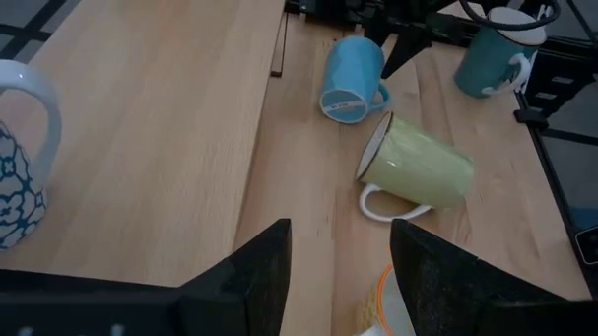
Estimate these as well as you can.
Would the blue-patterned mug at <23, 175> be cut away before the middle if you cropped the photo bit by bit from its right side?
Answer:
No.
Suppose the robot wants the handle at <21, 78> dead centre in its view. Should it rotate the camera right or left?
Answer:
Left.
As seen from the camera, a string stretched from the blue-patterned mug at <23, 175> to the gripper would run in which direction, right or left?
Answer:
Right.
